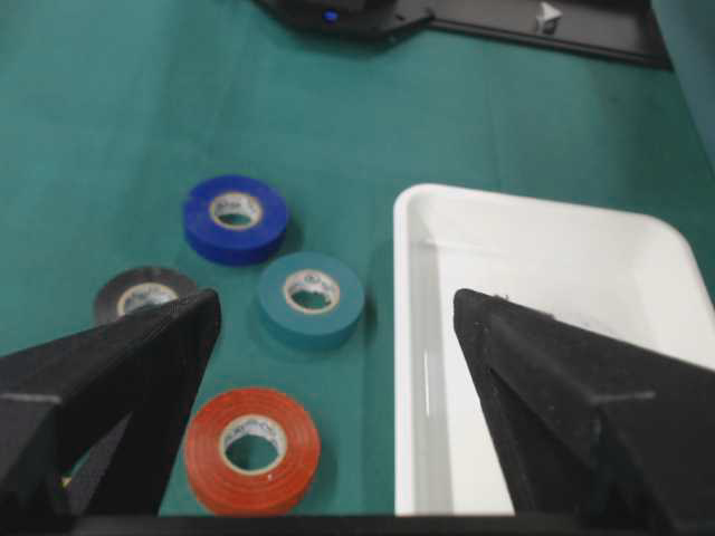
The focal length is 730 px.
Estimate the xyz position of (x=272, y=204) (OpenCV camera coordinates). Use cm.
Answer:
(-5.7, -5.2, 51.1)

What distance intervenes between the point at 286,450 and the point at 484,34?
520 millimetres

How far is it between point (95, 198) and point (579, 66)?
0.502 metres

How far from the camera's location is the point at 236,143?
1.884 feet

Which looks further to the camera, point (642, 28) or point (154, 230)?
point (642, 28)

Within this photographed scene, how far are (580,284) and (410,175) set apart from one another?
0.516 feet

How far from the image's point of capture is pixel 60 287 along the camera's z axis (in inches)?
18.07

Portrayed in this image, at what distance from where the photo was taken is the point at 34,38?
0.619 meters

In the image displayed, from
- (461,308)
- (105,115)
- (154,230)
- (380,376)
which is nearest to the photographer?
(461,308)

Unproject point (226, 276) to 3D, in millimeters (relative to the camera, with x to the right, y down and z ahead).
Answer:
(-85, -2, 488)

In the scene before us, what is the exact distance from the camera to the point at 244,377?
438mm

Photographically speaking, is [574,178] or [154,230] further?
[574,178]

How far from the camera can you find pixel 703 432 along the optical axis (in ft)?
0.260

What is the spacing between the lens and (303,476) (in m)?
0.384

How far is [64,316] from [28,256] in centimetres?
5.6

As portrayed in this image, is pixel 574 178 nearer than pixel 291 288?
No

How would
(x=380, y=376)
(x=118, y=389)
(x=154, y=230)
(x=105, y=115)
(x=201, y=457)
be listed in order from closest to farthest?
(x=118, y=389) < (x=201, y=457) < (x=380, y=376) < (x=154, y=230) < (x=105, y=115)

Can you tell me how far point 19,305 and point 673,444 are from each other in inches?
17.23

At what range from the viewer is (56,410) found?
86mm

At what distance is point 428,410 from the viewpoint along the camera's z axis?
1.453 feet

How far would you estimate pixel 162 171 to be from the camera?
540mm

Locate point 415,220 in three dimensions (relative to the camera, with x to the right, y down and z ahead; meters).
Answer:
(0.045, -0.041, 0.512)

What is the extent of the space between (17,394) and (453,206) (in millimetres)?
449
